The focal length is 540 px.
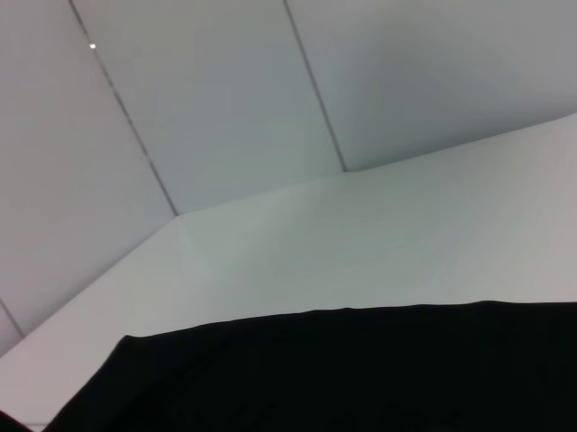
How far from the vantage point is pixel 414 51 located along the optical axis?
79.5 cm

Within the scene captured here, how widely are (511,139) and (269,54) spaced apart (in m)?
0.39

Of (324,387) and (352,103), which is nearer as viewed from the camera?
(324,387)

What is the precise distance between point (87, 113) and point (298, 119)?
363 mm

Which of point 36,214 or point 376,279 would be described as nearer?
point 376,279

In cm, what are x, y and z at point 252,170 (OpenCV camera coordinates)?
(-7.4, -8.5, 98.3)

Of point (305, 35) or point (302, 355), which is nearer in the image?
point (302, 355)

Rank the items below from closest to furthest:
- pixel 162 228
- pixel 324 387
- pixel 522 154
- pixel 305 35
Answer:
1. pixel 324 387
2. pixel 522 154
3. pixel 305 35
4. pixel 162 228

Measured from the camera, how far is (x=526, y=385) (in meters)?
0.34

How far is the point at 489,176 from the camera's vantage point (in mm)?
677

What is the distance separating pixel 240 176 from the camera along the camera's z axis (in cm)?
99.8

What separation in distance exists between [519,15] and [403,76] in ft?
0.56

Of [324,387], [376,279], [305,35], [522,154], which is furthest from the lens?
[305,35]

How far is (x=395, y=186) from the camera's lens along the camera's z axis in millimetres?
771

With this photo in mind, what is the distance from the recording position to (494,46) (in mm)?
753

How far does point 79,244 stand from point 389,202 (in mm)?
525

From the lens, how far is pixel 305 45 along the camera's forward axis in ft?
2.78

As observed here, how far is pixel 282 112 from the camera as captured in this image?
0.91m

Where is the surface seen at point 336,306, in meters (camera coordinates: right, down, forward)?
(0.042, 0.088, 0.538)

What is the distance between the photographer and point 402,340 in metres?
0.43

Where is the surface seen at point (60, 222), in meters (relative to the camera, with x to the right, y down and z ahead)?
(-0.378, 0.008, 0.892)

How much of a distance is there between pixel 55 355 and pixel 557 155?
2.189 feet

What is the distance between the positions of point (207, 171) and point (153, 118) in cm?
13.5
